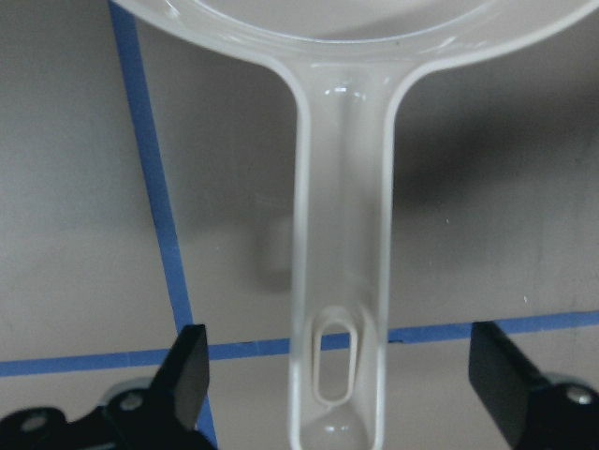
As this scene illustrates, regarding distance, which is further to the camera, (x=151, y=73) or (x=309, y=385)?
(x=151, y=73)

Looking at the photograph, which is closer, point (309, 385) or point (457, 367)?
point (309, 385)

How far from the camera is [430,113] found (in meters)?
0.20

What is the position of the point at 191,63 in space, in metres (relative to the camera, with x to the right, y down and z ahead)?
(-0.051, -0.070, 0.192)

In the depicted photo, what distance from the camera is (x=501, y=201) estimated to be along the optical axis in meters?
0.21

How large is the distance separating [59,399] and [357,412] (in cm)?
18.7

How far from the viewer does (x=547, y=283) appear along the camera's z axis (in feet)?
0.75

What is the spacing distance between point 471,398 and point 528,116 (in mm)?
158

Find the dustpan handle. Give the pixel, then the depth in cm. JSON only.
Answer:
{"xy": [341, 234], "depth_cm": 16.3}

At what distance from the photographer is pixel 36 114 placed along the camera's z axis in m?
0.20

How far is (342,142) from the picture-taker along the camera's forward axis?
0.16m

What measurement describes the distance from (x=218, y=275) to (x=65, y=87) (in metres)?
0.11

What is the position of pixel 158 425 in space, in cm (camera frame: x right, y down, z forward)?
(-3.0, 4.0, 8.8)

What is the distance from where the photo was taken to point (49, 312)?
227 millimetres

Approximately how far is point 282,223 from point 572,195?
14.4 centimetres

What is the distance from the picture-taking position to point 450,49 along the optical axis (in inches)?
7.51

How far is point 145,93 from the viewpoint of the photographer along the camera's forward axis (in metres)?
0.20

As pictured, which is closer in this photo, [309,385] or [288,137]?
[309,385]
